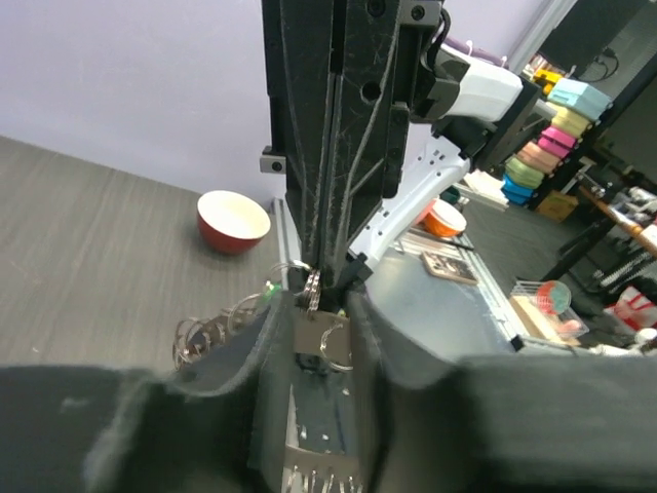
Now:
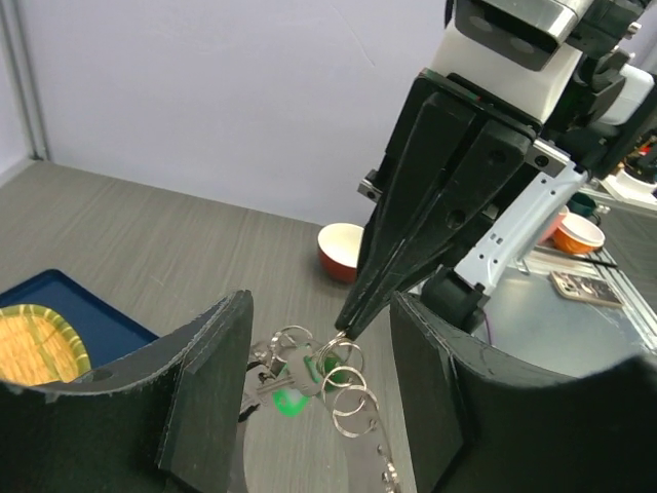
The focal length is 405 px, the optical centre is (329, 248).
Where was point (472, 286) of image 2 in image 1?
[356, 255]
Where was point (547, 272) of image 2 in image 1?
[419, 252]
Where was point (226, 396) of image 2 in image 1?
on the gripper
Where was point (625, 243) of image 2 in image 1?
[475, 235]
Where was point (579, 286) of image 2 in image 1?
[445, 265]
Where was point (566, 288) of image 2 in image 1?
[434, 266]
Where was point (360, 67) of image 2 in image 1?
[252, 23]
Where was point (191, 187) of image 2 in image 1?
[39, 137]
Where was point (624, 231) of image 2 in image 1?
[475, 225]
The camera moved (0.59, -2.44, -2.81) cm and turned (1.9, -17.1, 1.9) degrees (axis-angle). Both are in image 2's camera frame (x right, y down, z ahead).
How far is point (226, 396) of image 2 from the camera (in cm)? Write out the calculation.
Match in image 1: it moves with the camera, so can't triangulate
Depth by eye ≈ 10.9 cm
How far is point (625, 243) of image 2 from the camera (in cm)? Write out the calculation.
Match in image 1: (475, 235)
Lens distortion: small
Corrected for the turn = (475, 235) rotated by (-1.9, 17.1, -1.9) degrees = (633, 239)
Disparity in x = 633 - 625 = 8 px, too small to triangulate
Depth by eye ≈ 295.8 cm
